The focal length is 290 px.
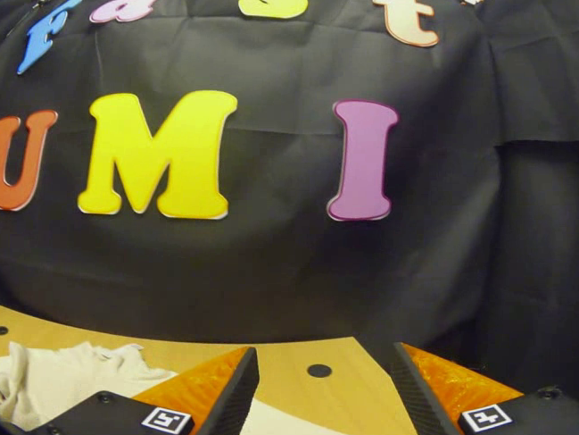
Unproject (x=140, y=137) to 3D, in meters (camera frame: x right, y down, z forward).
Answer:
(-0.160, -0.095, 0.262)

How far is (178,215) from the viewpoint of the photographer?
284 mm

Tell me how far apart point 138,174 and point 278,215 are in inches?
6.28

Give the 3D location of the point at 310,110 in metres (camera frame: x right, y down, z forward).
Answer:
(0.019, -0.130, 0.284)

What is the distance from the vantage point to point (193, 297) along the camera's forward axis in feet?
1.008

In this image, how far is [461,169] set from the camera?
1.043 ft

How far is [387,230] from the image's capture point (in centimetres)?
31.9

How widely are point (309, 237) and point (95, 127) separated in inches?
11.21

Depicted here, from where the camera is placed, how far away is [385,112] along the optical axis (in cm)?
29.4

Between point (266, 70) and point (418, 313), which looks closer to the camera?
point (266, 70)

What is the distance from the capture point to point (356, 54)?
28.6cm

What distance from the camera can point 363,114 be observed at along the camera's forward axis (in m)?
0.292

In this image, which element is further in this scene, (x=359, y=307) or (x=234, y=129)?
(x=359, y=307)

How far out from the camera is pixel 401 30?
0.288 m

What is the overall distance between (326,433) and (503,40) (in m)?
0.627

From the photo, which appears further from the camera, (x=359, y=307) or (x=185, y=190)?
(x=359, y=307)

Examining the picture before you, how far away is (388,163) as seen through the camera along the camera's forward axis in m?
0.304

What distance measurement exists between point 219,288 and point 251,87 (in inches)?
9.82

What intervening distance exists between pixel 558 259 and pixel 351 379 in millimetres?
330

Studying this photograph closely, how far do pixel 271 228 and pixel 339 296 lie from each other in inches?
5.13

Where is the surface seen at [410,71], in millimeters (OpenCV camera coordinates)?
(147, -213, 294)
